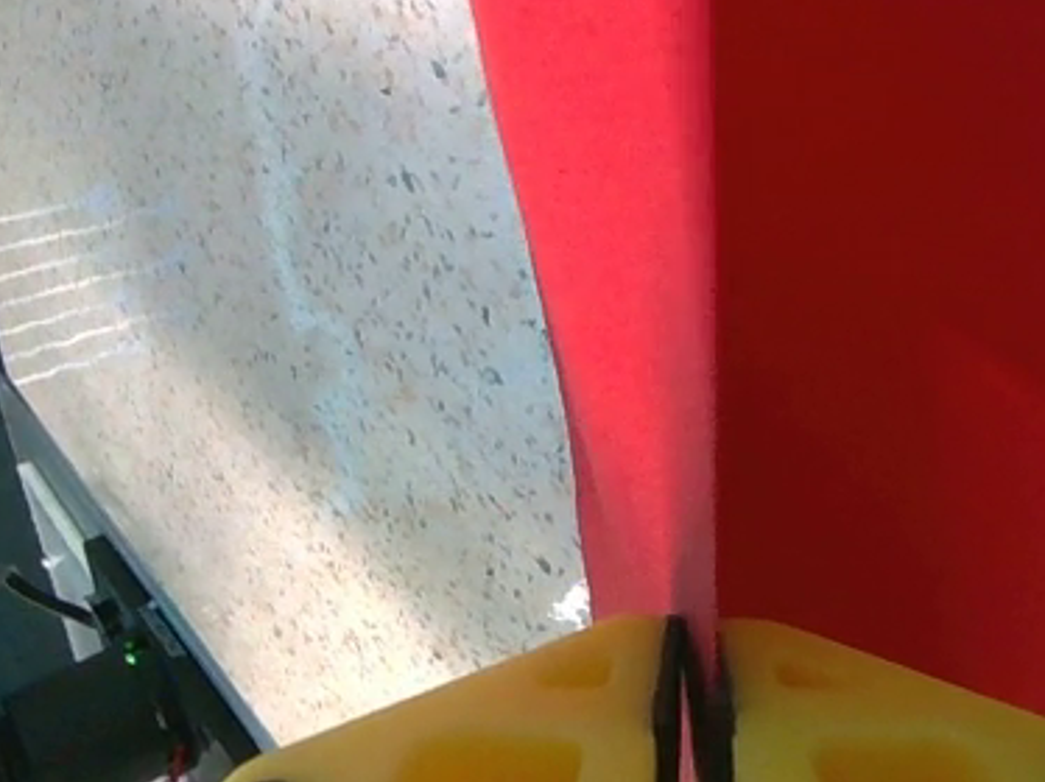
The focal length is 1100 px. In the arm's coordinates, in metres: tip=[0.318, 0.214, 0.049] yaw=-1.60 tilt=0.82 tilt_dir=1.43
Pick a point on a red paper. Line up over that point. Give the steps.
Red paper: pixel (873, 90)
Spot straight below the gripper: (939, 500)
Error right in the picture ≈ -0.009 m
Error up in the picture ≈ 0.043 m
Picture right, in the arm's axes = (cos(yaw), sin(yaw)) = (cos(-1.60), sin(-1.60)) = (-0.029, -1.000)
Picture up, in the arm's axes = (-sin(yaw), cos(yaw)) = (1.000, -0.029)
Move = error right * picture right + error up * picture up = -0.009 * (-0.029, -1.000) + 0.043 * (1.000, -0.029) = (0.043, 0.008) m
Goal = tip + move = (0.318, 0.214) + (0.043, 0.008) = (0.361, 0.222) m
Distance to move = sqrt(0.043^2 + 0.008^2) = 0.044 m
Lined up to begin with (within 0.02 m)? 0.044 >= 0.02, so no
